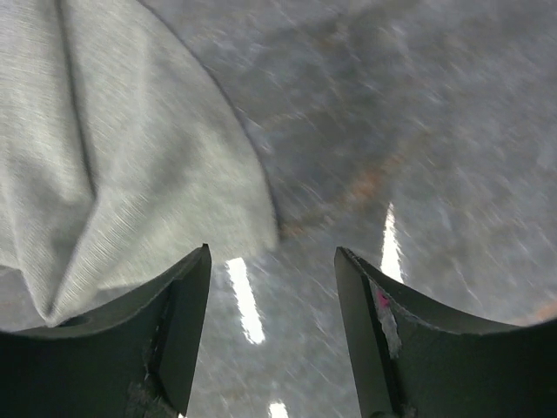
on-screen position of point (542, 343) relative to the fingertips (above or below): below
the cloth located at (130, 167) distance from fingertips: 8.0 cm
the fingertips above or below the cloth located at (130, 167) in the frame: below
